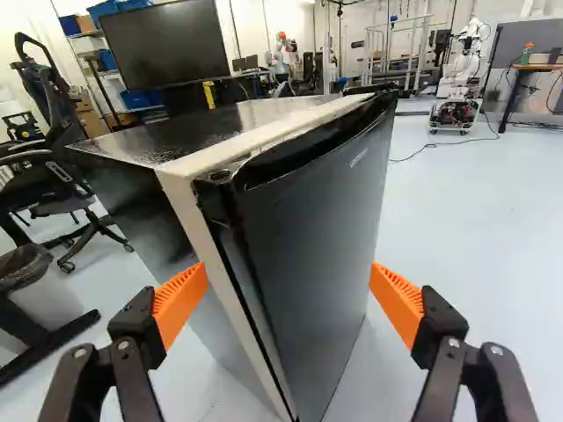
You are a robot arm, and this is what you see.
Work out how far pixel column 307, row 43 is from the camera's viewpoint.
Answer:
~7.4 m
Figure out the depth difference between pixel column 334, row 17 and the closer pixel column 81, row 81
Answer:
~4.1 m
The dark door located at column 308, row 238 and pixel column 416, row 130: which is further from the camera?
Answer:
pixel column 416, row 130
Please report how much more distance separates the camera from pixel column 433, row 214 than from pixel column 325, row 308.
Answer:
~1.0 m
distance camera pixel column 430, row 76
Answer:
~5.3 m
